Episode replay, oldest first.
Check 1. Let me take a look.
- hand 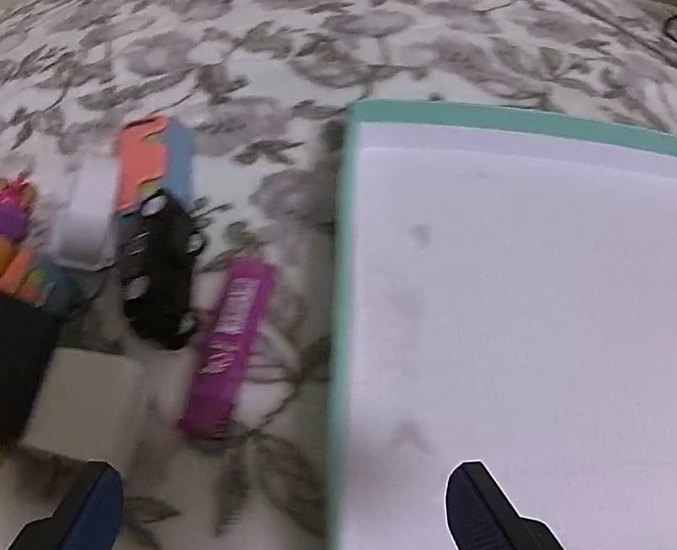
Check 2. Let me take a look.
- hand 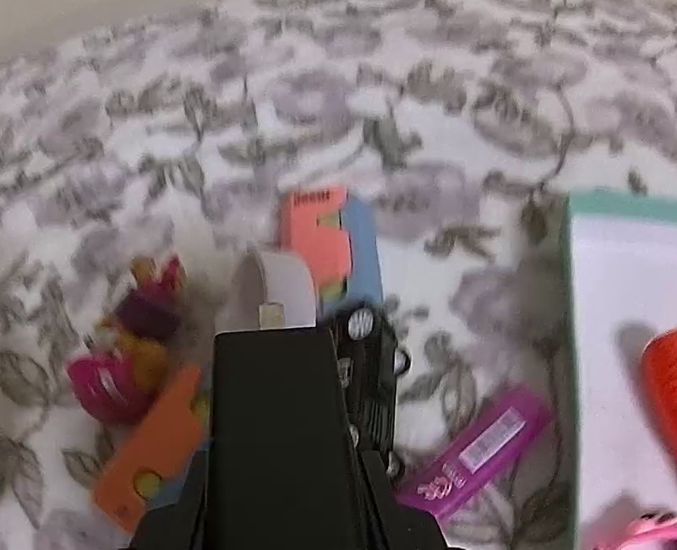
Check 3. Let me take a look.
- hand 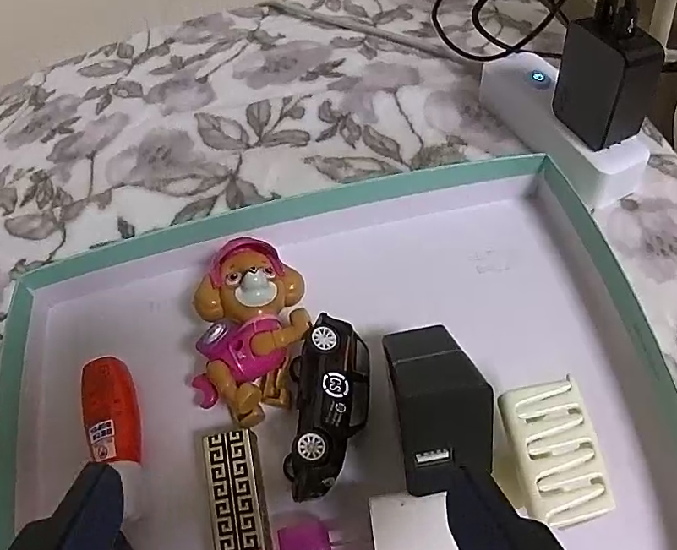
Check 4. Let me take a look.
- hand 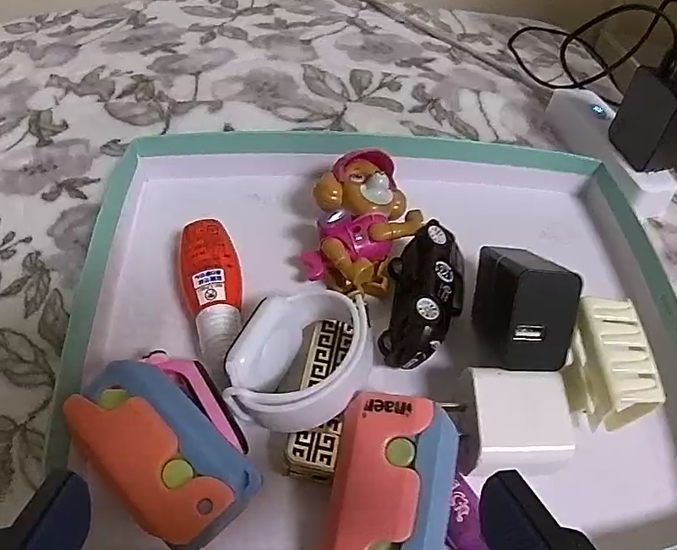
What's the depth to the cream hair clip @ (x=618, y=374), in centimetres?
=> 18.1 centimetres.
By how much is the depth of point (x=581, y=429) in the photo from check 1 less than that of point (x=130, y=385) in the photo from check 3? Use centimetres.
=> 3.3 centimetres.
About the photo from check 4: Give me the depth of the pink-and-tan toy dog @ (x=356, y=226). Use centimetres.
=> 24.3 centimetres.
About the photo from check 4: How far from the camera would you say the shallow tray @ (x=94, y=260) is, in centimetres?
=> 21.8 centimetres.
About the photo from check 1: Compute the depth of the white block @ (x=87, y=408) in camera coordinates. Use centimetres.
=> 16.3 centimetres.
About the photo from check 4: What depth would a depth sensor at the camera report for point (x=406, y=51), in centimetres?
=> 41.9 centimetres.
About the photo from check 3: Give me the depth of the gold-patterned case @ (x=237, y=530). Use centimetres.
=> 17.3 centimetres.
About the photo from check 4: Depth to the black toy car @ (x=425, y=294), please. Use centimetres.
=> 21.3 centimetres.
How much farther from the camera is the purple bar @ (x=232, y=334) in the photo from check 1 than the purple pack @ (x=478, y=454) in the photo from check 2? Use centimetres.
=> 3.0 centimetres.
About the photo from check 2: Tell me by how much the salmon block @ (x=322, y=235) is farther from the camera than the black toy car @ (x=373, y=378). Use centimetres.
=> 5.0 centimetres.
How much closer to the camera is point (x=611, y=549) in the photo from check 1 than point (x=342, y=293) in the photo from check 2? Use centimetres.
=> 5.6 centimetres.
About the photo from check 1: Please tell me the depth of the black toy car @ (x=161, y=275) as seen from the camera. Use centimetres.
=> 19.8 centimetres.
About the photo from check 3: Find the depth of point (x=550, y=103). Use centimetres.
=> 28.1 centimetres.
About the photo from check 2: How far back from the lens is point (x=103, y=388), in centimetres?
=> 18.4 centimetres.
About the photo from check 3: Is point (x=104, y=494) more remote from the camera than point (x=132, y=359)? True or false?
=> False.
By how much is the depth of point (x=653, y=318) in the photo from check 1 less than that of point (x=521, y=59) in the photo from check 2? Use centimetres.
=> 11.0 centimetres.
